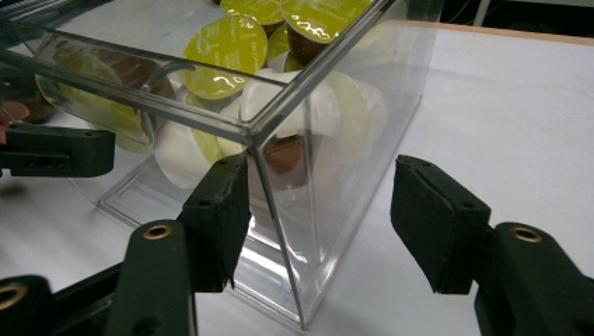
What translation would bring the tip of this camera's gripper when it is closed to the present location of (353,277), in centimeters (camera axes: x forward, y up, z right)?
(3.3, -4.6, 1.9)

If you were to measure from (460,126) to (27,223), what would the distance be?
0.290 metres

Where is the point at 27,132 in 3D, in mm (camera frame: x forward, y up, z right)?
(130, 15, -115)

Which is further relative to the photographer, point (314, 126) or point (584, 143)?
point (584, 143)

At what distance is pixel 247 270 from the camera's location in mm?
153

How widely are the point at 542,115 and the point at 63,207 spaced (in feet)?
1.070

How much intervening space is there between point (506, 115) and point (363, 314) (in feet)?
0.570

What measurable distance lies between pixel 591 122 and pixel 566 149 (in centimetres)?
3.6

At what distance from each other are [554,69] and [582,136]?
8.5cm

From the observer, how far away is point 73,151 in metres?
0.140

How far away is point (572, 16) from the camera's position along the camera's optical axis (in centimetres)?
152.1

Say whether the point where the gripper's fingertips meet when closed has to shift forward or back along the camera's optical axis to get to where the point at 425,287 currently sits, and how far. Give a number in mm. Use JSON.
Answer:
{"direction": "forward", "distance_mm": 26}

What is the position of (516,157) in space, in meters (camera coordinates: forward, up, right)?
(0.185, 0.006, 0.134)

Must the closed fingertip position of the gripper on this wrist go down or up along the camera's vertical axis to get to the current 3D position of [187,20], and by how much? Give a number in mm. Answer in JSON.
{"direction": "up", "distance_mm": 106}

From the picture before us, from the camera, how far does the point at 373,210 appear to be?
17.0cm

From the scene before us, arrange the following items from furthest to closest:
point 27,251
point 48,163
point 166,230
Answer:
point 27,251 → point 48,163 → point 166,230

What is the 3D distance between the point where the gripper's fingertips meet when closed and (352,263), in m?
0.059

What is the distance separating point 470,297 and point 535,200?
7.2cm

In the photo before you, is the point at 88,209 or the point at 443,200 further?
the point at 88,209

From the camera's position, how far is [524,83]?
0.235 meters

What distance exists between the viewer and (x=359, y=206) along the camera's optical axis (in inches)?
6.47

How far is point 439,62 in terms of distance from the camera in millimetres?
268

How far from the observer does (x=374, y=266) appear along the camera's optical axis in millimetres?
148

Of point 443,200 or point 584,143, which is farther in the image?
point 584,143

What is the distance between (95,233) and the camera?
180 millimetres

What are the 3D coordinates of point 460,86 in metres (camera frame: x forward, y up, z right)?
(0.241, 0.065, 0.130)

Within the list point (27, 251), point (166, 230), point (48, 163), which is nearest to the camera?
point (166, 230)
